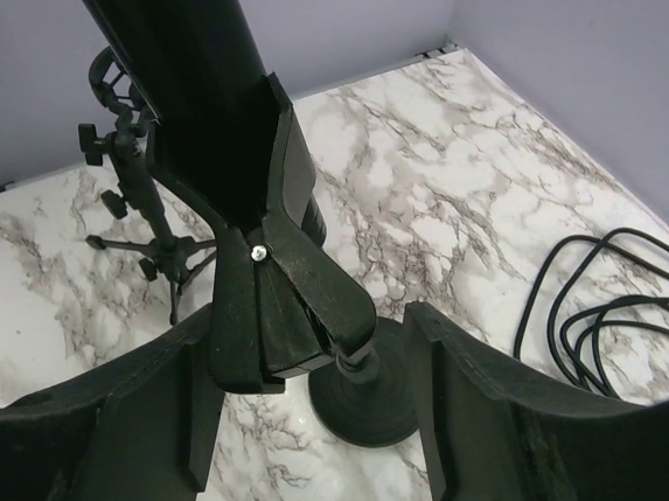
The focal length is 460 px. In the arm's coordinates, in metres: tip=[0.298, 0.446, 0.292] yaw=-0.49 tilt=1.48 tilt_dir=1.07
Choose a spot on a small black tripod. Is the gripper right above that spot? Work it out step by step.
Small black tripod: pixel (166, 255)
Spot straight below the gripper: (304, 467)
Error right in the picture ~ -0.124 m
Error up in the picture ~ 0.155 m
Picture right, in the arm's axes = (cos(yaw), sin(yaw)) = (cos(-0.49), sin(-0.49)) = (0.882, -0.471)
Picture up, in the arm's axes = (-sin(yaw), cos(yaw)) = (0.471, 0.882)
Move = error right * picture right + error up * picture up = -0.124 * (0.882, -0.471) + 0.155 * (0.471, 0.882) = (-0.036, 0.195) m
Goal = tip + move = (0.298, 0.446) + (-0.036, 0.195) = (0.262, 0.641) m
Length of the move = sqrt((-0.036)**2 + 0.195**2) = 0.198 m
Lined up (within 0.02 m)? 0.198 >= 0.02, so no
